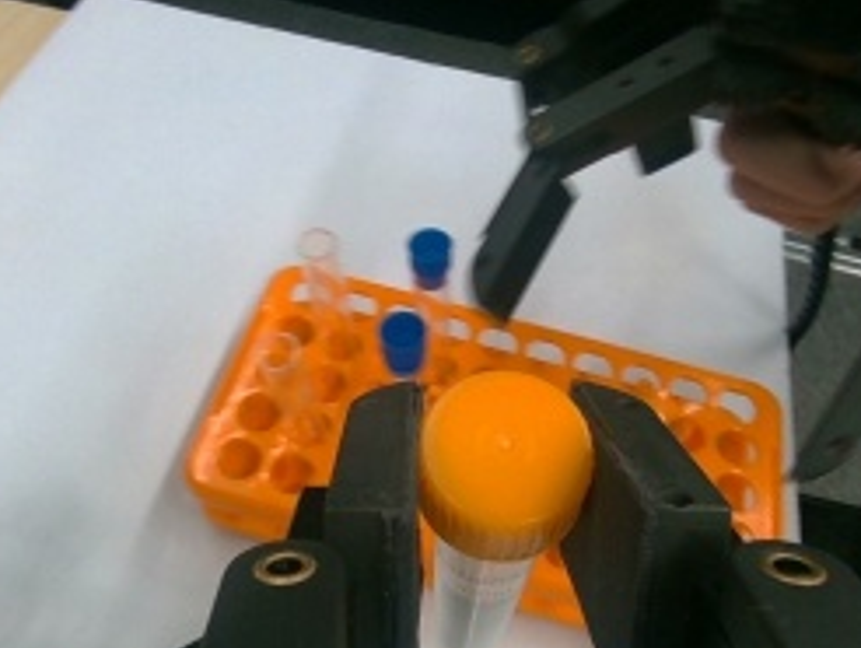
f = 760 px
### With only the camera's flash lighting them and equally reflective surfaces, which should I tell someone will look brighter, the orange cap at pixel (509, 446) or the blue cap at pixel (432, 246)?
The orange cap

### To set a sponge in the opposite half of the image from the part of the orange rack at pixel (257, 460), should the robot put it in the left or right half?
Right

### If y coordinates were measured upward from the bottom edge of the photo, which of the blue cap at pixel (432, 246) or the orange cap at pixel (509, 446) would have the smaller y?
The orange cap

